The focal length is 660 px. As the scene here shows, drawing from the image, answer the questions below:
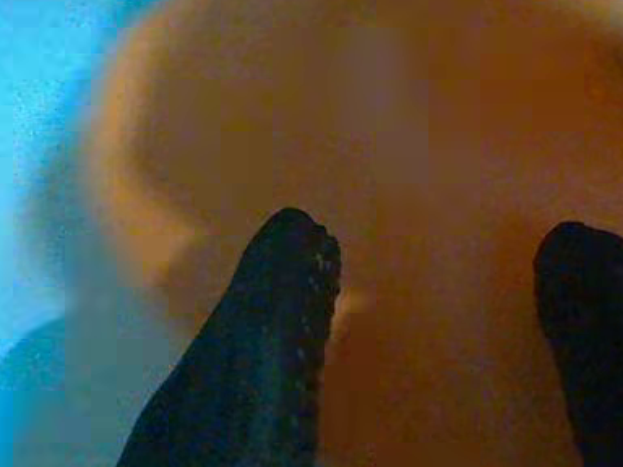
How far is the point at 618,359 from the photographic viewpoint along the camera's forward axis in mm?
67

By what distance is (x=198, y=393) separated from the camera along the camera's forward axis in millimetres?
66

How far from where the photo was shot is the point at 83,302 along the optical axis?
0.128 metres

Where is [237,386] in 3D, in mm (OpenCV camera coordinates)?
(-7, 15, 66)

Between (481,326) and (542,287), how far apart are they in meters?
0.012

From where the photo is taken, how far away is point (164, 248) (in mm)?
124

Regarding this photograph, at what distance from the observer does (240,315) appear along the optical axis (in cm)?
7.4

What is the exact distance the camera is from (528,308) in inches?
3.79

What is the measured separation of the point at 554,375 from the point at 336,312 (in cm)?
3.4

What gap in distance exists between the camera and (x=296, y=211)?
95 mm

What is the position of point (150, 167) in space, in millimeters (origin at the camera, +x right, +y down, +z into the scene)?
(-32, -13, 134)

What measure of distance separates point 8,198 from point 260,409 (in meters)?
0.106

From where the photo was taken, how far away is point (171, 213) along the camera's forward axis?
126 mm

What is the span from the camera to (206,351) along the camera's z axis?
2.79 inches

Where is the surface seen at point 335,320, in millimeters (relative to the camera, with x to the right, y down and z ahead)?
(4, 14, 103)

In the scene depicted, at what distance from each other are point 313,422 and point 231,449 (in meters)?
0.015

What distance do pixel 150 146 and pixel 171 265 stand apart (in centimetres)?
2.9

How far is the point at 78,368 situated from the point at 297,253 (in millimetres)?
58
